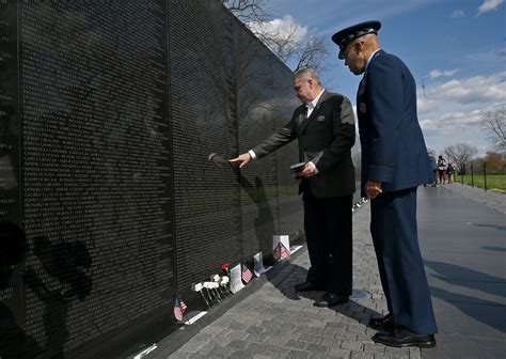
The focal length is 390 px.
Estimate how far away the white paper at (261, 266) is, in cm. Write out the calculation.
Edges: (253, 255), (264, 273)
Actual span: about 26.1 cm
Span in pixels = sqrt((264 - 253)^2 + (273 - 255)^2) = 21 px
Distance = focal length * actual span / span in pixels = 390 * 26.1 / 21 = 484.7 cm
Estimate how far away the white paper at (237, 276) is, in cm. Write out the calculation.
Edges: (233, 266), (238, 291)
Actual span: about 26.9 cm
Span in pixels = sqrt((238 - 233)^2 + (291 - 266)^2) = 25 px
Distance = focal length * actual span / span in pixels = 390 * 26.9 / 25 = 419.6 cm
